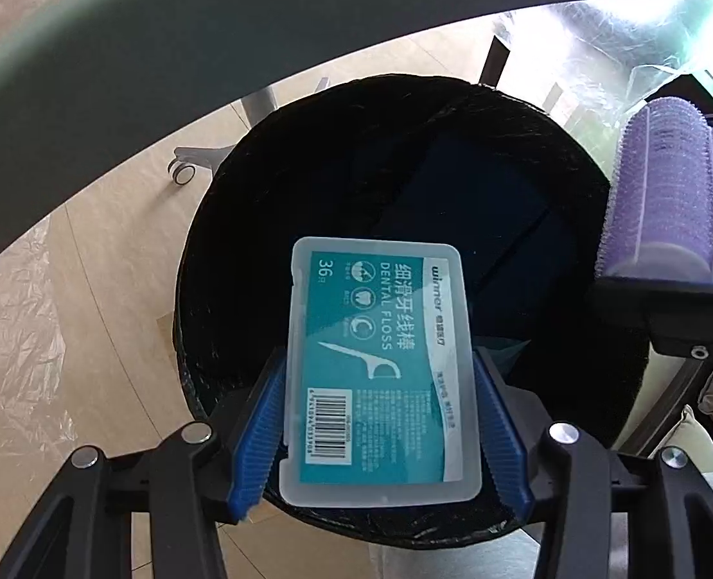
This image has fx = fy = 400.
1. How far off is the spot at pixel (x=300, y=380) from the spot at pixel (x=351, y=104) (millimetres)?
151
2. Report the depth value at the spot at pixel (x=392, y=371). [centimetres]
10.3
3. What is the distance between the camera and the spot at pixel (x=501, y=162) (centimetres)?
21.2
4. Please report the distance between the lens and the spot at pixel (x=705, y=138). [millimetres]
79
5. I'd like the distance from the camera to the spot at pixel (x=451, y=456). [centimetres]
9.3
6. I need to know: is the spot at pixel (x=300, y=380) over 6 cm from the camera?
Yes
